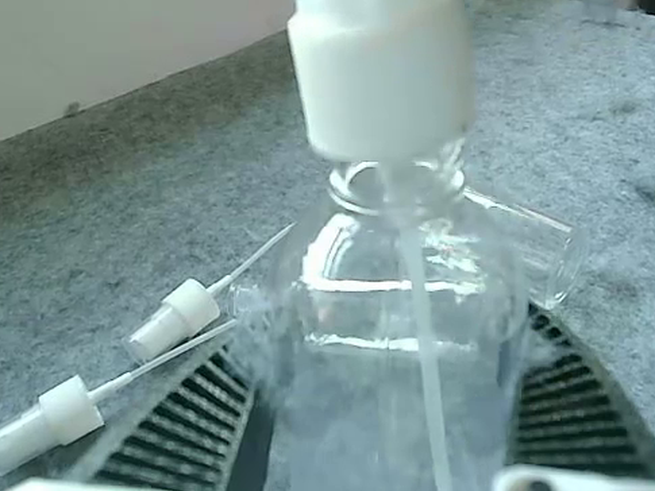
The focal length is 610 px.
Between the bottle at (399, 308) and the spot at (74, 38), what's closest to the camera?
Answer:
bottle at (399, 308)
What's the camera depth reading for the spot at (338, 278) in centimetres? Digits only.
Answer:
9.6
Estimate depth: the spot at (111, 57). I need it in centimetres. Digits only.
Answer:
47.8
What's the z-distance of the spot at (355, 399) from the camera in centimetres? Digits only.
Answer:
10.0
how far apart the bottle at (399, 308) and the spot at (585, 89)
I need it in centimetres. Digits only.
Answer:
42.8
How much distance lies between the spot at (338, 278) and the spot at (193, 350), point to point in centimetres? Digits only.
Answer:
19.6
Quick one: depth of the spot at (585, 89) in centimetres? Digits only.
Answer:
46.0
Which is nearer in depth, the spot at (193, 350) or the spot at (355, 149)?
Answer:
spot at (355, 149)
